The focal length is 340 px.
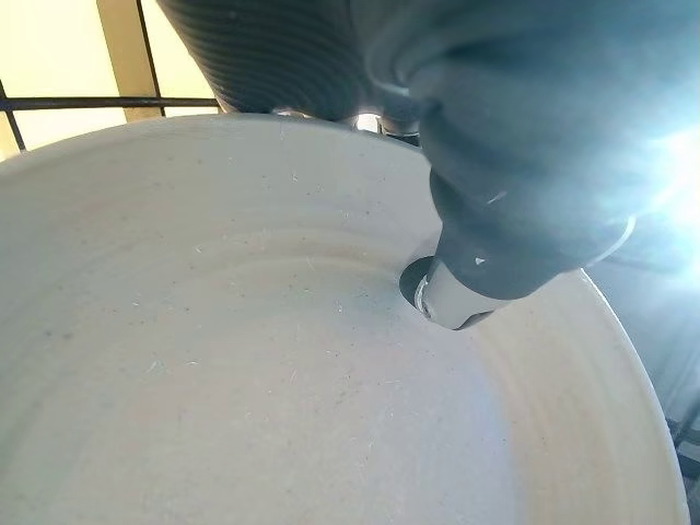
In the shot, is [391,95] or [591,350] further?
[591,350]

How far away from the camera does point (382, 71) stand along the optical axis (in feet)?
0.235

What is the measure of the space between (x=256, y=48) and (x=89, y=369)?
10.5 cm

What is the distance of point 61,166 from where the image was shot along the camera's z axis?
0.092 metres

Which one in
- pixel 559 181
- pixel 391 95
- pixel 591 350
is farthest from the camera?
pixel 591 350

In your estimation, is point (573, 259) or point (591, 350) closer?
point (573, 259)

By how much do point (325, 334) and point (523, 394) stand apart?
0.082m

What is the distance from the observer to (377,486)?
0.114m

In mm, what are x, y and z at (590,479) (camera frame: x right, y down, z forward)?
(89, 76, 131)

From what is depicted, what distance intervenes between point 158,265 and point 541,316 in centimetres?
13.6

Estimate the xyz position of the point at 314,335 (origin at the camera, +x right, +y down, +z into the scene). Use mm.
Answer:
(-15, 18, 116)

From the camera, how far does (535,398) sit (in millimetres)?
134

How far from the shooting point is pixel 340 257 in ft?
0.387

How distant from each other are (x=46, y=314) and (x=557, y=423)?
17.8 cm

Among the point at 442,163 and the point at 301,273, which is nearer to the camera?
the point at 442,163

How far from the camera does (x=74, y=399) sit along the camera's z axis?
10.4 cm

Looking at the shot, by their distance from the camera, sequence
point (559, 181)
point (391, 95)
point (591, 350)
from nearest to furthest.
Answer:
point (559, 181), point (391, 95), point (591, 350)

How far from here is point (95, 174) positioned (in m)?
0.098

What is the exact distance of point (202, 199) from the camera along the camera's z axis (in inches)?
4.33

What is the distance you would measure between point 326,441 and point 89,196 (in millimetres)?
104

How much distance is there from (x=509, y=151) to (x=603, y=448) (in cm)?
13.2

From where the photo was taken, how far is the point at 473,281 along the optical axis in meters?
0.092

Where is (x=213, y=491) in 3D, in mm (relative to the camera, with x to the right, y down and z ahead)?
(-47, 69, 113)
